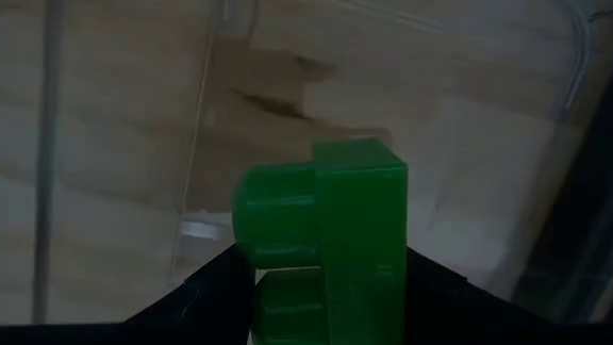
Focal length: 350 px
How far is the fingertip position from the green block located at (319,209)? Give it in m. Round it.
0.04m

